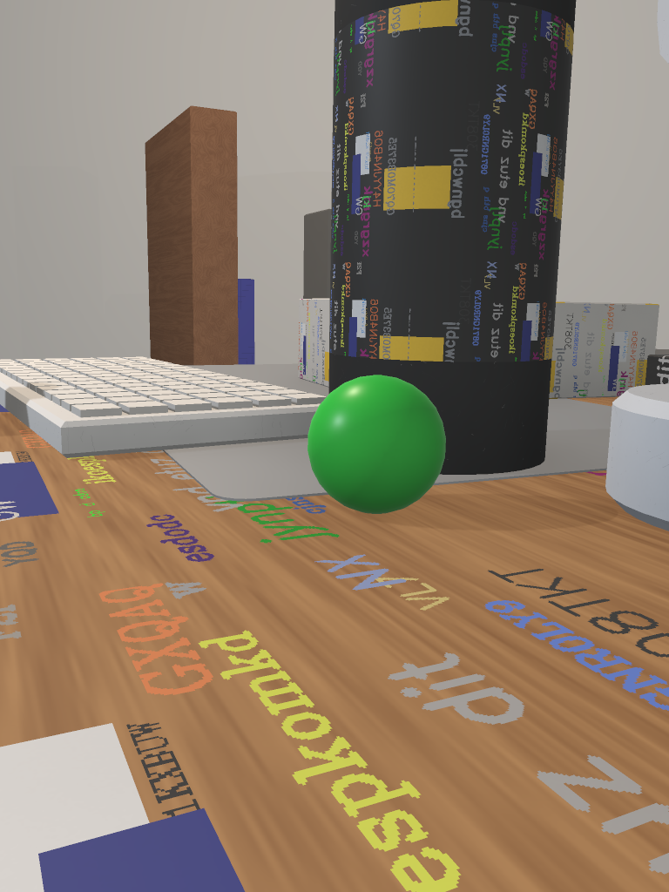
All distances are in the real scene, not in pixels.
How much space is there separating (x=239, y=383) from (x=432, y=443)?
214 millimetres

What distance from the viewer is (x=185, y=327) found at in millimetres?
2491

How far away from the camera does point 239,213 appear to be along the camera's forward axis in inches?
152.91

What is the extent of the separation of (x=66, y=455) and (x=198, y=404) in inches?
2.30

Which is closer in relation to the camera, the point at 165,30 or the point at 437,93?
the point at 437,93

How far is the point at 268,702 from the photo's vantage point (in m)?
0.116

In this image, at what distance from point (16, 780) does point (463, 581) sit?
0.101 metres

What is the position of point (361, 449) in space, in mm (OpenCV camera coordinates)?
(7, 1, 203)

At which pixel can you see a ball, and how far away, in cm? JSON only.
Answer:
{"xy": [376, 444], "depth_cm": 20.2}

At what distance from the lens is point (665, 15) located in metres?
0.228

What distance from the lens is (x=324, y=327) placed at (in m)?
0.556

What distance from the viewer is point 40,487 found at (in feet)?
0.813

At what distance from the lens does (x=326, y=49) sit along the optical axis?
365.1 cm

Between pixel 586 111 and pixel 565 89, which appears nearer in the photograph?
pixel 565 89

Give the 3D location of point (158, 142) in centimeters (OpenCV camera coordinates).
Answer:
(-60.5, -104.7, 265.1)

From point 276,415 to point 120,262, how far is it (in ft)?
13.204

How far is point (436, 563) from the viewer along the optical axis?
7.13 inches
